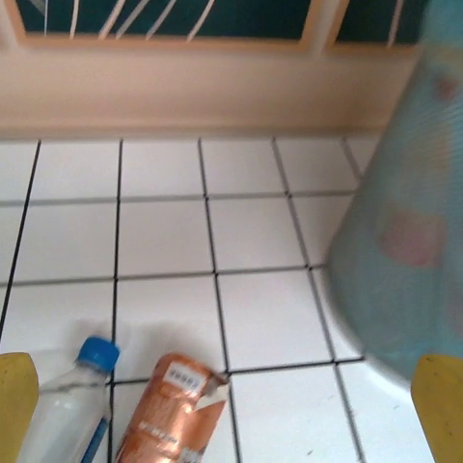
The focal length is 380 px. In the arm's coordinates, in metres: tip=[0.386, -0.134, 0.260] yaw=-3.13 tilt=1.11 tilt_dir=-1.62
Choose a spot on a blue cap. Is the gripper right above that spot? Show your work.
Blue cap: at (98, 354)
Where the gripper would land: below the image
Error right in the image ≈ -0.073 m
Error up in the image ≈ 0.074 m
Image right, in the arm's axes = (cos(yaw), sin(yaw)) = (cos(-3.13), sin(-3.13)) = (-1.000, -0.012)
Image up, in the arm's axes = (-sin(yaw), cos(yaw)) = (0.012, -1.000)
Move = error right × image right + error up × image up = -0.073 × (-1.000, -0.012) + 0.074 × (0.012, -1.000) = (0.074, -0.073) m
Target = tip + move = (0.386, -0.134) + (0.074, -0.073) = (0.460, -0.207) m
Length of the move = √(0.074² + (-0.073)²) = 0.104 m
Lined up (within 0.02 m)? 0.104 ≥ 0.02, so no
